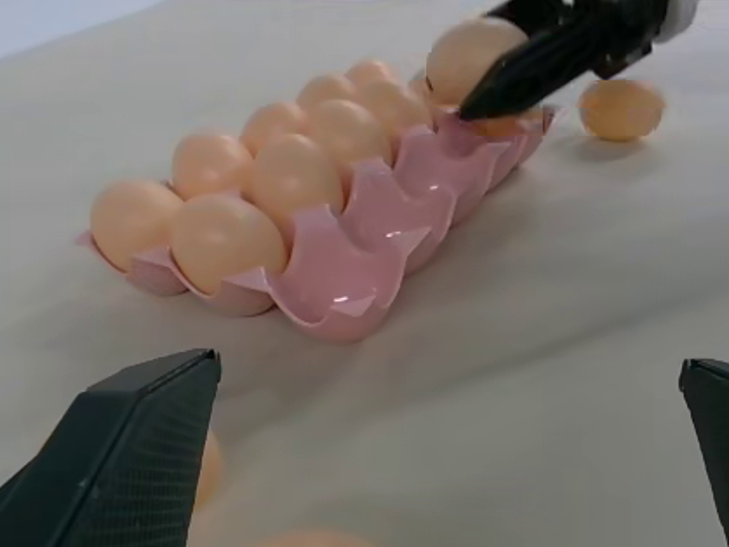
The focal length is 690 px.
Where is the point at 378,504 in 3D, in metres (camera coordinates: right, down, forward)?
(0.004, 0.064, 0.186)

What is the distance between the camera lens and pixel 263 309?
0.887 feet

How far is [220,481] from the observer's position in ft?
0.649

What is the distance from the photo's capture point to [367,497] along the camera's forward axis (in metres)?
0.189

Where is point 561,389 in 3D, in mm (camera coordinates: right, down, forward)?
(65, 38, 221)

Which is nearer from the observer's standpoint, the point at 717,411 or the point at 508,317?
the point at 717,411

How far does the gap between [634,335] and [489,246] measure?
3.29 inches

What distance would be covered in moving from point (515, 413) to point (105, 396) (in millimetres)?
160

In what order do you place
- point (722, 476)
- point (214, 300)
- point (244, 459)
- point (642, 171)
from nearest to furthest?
1. point (722, 476)
2. point (244, 459)
3. point (214, 300)
4. point (642, 171)

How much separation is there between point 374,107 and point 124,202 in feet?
0.395

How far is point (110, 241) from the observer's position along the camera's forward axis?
27.2cm

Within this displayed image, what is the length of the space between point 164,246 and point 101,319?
0.051 meters

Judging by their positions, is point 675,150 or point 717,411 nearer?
point 717,411

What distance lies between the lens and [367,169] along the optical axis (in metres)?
0.279

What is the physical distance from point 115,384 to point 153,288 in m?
0.217

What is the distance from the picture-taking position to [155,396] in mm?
79

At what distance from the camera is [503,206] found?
0.338 meters

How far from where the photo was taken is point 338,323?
0.239 metres

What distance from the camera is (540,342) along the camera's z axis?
0.244 metres

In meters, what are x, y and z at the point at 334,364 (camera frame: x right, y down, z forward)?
(-0.010, 0.033, 0.245)

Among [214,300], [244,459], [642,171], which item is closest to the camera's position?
[244,459]

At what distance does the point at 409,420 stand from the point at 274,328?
76 mm
